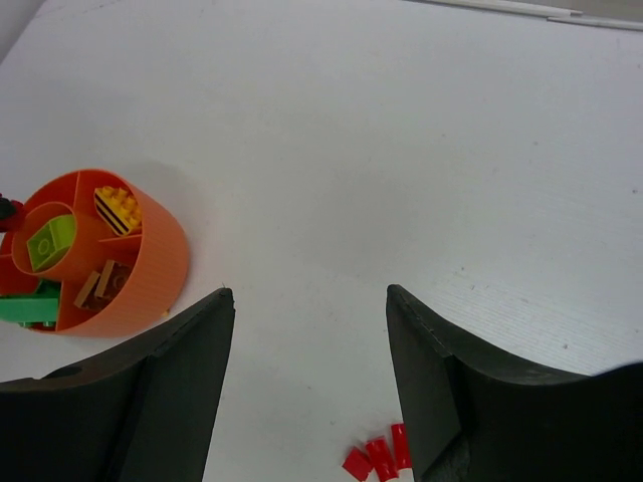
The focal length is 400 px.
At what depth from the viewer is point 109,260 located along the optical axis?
0.326 meters

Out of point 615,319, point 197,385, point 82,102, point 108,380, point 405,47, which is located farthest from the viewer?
point 82,102

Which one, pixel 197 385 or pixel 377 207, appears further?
pixel 377 207

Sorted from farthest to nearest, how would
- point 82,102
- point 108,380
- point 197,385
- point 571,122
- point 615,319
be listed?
1. point 82,102
2. point 571,122
3. point 615,319
4. point 197,385
5. point 108,380

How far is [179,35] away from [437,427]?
1.907 ft

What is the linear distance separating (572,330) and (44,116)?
2.162ft

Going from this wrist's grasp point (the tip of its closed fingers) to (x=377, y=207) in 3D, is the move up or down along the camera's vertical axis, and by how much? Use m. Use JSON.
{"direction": "up", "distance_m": 0.055}

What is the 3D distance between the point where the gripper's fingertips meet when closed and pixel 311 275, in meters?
0.234

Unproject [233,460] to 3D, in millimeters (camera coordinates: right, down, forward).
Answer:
(-79, 190, 345)

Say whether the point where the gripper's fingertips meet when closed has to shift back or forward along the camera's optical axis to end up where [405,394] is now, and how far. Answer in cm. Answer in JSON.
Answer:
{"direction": "back", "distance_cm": 3.4}

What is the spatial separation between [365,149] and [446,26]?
176mm

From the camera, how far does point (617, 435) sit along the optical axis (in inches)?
1.46

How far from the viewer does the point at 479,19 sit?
0.435 m

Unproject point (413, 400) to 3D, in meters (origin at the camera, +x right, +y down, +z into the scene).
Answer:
(0.024, 0.042, 0.105)

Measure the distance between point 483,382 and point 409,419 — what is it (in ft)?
0.189

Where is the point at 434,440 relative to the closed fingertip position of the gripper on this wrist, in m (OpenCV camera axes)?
(0.029, 0.024, -0.063)

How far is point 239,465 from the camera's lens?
0.343 metres

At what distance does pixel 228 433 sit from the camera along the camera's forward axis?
353 mm

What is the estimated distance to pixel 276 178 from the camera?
0.423 meters

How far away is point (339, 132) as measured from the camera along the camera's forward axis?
425 millimetres

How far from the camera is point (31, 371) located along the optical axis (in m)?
0.412

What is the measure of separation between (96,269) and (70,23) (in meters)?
0.462

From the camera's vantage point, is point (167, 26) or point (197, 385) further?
point (167, 26)

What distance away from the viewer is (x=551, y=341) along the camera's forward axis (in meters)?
0.324

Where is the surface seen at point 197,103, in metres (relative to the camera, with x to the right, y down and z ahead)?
(-0.152, -0.169, 0.478)

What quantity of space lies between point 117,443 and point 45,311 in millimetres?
312
